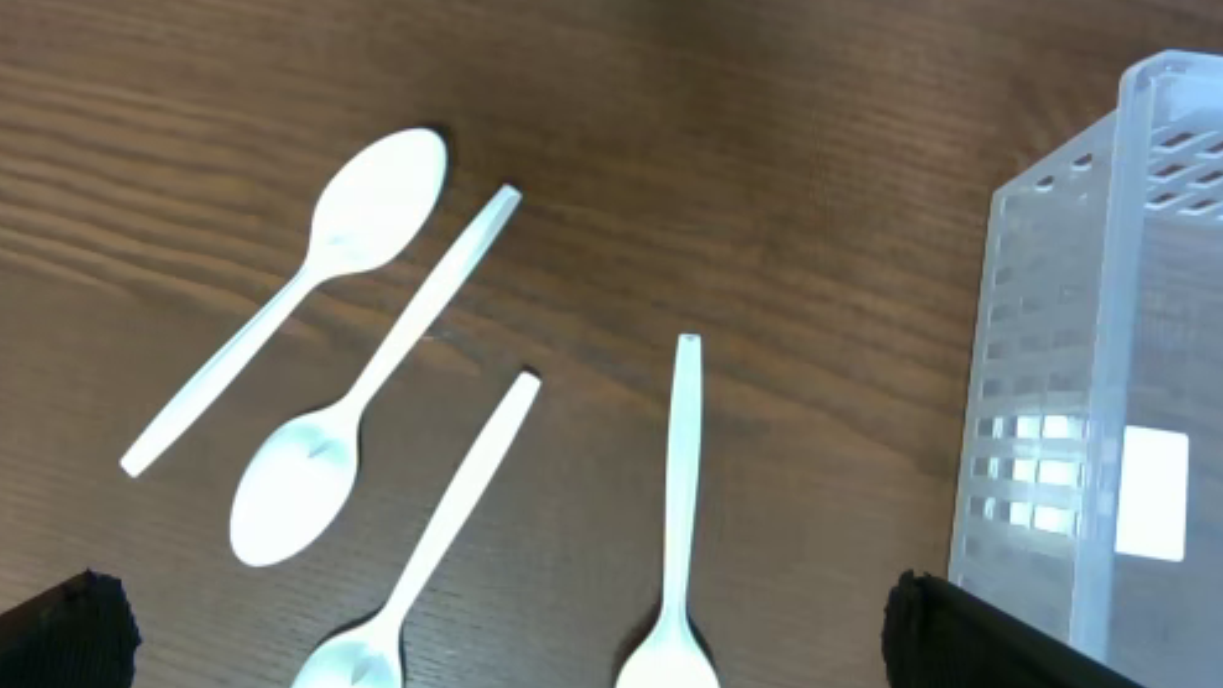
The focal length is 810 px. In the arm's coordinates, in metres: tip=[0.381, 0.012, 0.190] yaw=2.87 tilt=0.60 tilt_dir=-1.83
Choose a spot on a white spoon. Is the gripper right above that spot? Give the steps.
White spoon: pixel (298, 481)
Where the gripper would land: (501, 506)
Gap right in the picture ≈ -0.075 m
Gap up in the picture ≈ 0.007 m
Picture right, in the arm's axes = (cos(yaw), sin(yaw)) = (cos(2.87), sin(2.87)) = (-0.963, 0.268)
Picture up, in the arm's axes = (-sin(yaw), cos(yaw)) = (-0.268, -0.963)
Move = gap right × picture right + gap up × picture up = -0.075 × (-0.963, 0.268) + 0.007 × (-0.268, -0.963) = (0.070, -0.027) m
Target = tip + move = (0.381, 0.012) + (0.070, -0.027) = (0.451, -0.015) m
Distance to move = √(0.070² + (-0.027)²) = 0.075 m
Lined up (within 0.02 m)? 0.075 ≥ 0.02, so no
